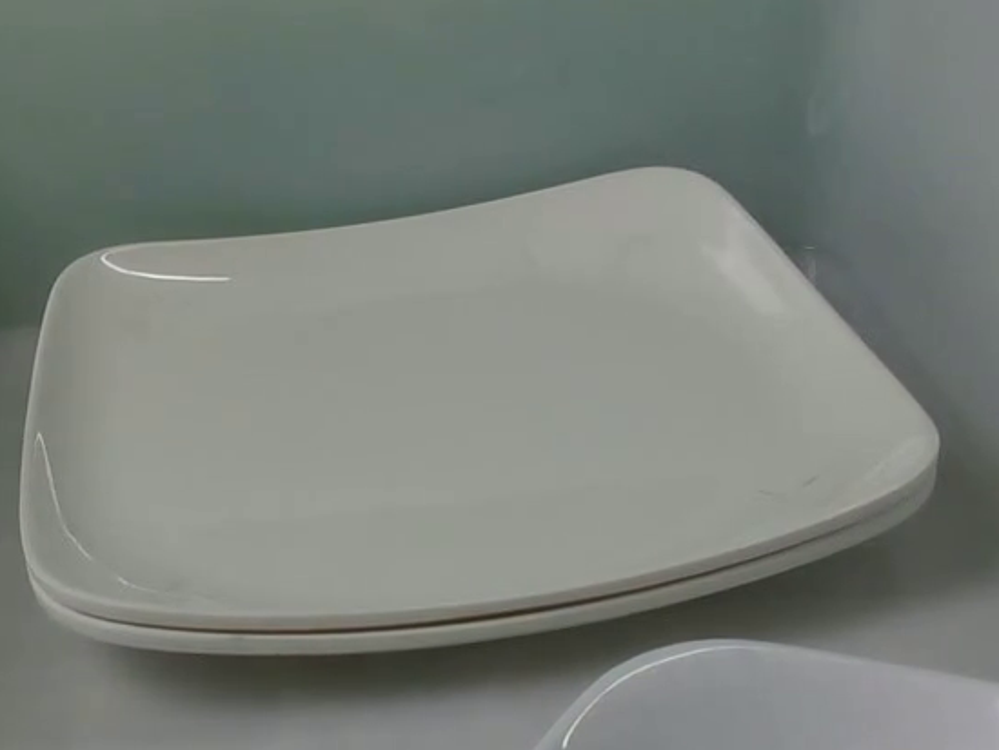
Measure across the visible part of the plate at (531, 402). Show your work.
Actual size ≈ 23.4 cm
Edge pixels: (22, 474), (866, 348)
Size in pixels = √((866 - 22)² + (474 - 348)²) = 853 px
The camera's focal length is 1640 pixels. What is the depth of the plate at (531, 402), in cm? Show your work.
Distance from the camera = focal length × actual size / size in pixels = 1640 × 23.4 / 853 = 45.0 cm
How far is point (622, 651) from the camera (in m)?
0.399
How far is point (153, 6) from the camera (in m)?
0.548
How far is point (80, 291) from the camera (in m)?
0.557
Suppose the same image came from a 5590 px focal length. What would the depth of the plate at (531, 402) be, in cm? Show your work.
Distance from the camera = focal length × actual size / size in pixels = 5590 × 23.4 / 853 = 153.3 cm
